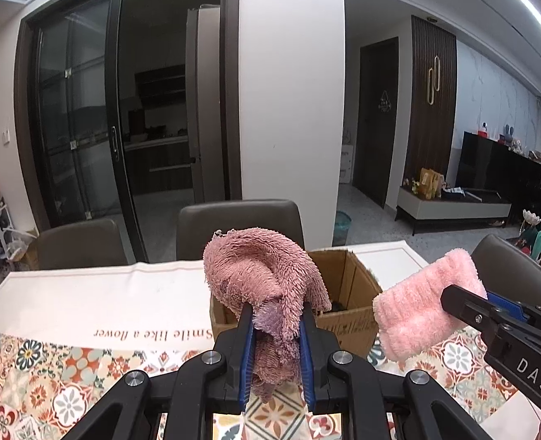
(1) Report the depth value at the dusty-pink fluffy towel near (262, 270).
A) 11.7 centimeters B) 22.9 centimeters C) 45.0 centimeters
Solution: A
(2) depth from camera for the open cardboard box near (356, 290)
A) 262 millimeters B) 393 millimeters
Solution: B
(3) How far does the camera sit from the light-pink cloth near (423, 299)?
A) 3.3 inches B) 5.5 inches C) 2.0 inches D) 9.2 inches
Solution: B
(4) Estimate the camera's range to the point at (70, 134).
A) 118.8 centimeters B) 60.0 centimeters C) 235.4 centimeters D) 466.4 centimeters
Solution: A
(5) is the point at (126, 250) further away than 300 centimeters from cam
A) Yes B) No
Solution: B
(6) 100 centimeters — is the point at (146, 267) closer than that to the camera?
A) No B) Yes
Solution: B
